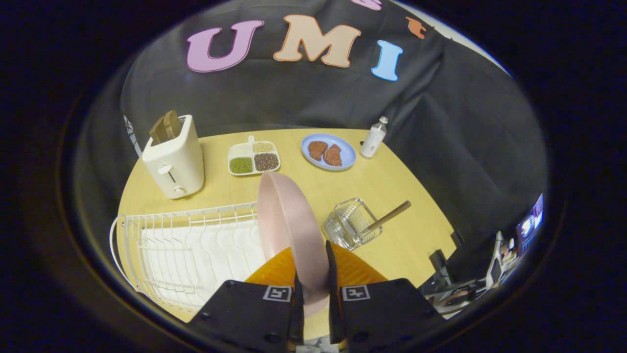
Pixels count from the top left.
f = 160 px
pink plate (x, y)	column 289, row 225
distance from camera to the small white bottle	0.57 m
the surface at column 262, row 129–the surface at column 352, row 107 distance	0.49 m
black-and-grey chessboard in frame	No
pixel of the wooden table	column 392, row 245
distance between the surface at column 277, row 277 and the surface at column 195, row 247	0.29 m
